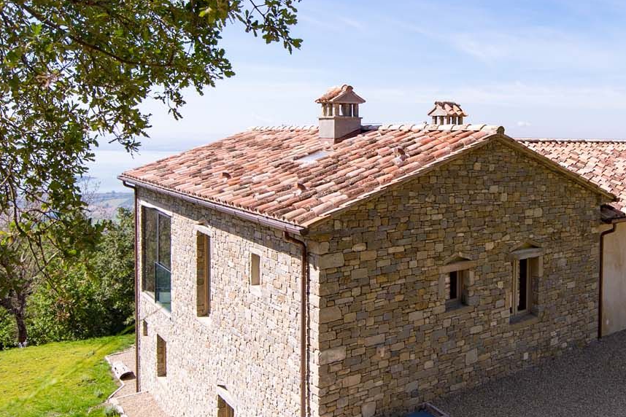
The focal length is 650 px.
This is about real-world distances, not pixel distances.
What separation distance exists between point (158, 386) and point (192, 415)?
2.87m

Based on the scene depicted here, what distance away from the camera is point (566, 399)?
33.9 ft

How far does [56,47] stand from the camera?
5.93 metres

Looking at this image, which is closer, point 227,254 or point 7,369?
point 227,254

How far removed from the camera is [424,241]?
1021cm

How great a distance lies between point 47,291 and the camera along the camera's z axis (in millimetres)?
7502

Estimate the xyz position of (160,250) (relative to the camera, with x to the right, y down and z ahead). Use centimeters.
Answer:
(-348, 102, 1604)

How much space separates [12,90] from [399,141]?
7415 millimetres

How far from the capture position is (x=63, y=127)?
6322 millimetres

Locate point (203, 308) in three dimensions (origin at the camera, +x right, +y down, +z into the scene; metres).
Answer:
(-2.13, 2.04, 13.56)

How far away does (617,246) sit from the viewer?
44.9 feet

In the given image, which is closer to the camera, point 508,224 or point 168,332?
point 508,224

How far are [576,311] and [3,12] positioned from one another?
10.9 meters

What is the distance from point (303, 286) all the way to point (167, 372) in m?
7.88

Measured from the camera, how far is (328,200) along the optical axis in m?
9.48

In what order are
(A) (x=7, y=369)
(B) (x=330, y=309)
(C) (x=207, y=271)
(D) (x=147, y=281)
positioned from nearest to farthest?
(B) (x=330, y=309)
(C) (x=207, y=271)
(D) (x=147, y=281)
(A) (x=7, y=369)

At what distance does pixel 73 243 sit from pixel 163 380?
11201mm

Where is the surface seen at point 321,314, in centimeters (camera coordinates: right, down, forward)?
(16, 152, 924)

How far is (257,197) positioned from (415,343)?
138 inches

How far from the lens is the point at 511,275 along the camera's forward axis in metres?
11.5

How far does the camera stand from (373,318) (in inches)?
384

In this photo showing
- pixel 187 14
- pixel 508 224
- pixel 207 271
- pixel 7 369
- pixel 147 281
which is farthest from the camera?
pixel 7 369
